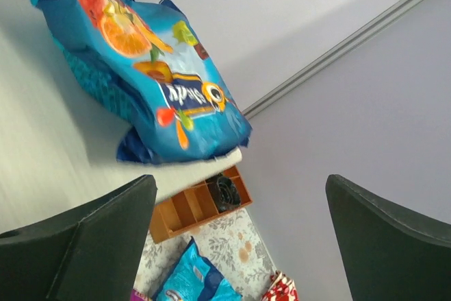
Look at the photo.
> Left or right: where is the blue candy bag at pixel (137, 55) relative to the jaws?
left
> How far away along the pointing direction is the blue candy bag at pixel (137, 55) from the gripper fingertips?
0.092 m
